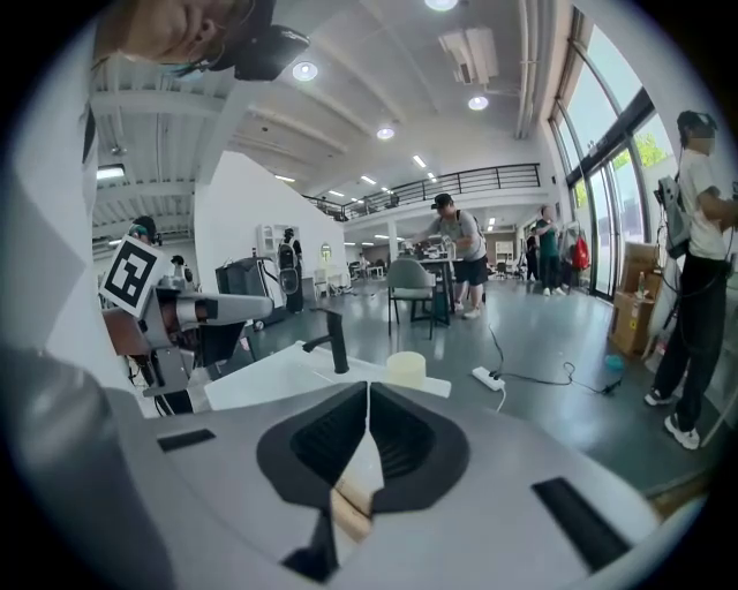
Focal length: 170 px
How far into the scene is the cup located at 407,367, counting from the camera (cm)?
Maybe 34.5 cm.
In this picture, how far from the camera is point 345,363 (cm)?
I'd say 49.3 cm.
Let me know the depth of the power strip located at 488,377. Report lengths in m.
0.946 m.
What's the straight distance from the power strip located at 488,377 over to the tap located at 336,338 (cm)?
Close to 106.3 cm.
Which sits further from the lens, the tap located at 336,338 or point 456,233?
point 456,233
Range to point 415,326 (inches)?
Around 78.8 in.
